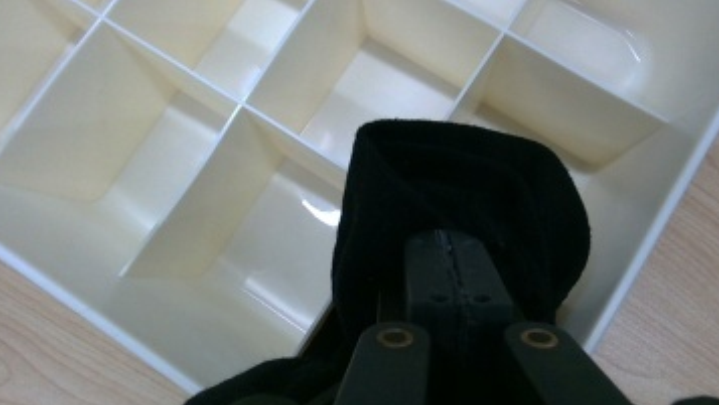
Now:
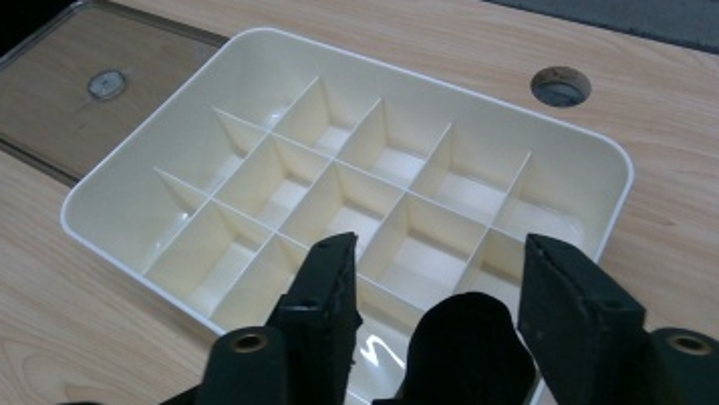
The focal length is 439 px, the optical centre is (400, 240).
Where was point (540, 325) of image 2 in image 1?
on the gripper
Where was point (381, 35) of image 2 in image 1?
out of view
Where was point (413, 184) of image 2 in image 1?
out of view
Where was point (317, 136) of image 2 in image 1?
out of view
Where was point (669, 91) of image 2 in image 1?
out of view
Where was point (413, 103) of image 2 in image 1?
out of view
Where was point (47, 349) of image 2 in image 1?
out of view
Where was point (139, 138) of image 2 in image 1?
out of view
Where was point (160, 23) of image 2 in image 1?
out of view
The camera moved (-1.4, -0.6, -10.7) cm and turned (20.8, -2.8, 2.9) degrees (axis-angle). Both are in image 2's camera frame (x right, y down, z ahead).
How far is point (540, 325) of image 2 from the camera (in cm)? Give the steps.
Same point in image 1: it moves with the camera, so can't triangulate
Depth by eye ≈ 9.1 cm
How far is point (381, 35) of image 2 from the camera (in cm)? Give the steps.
Same point in image 1: out of view, so can't triangulate
Depth by eye ≈ 42.8 cm
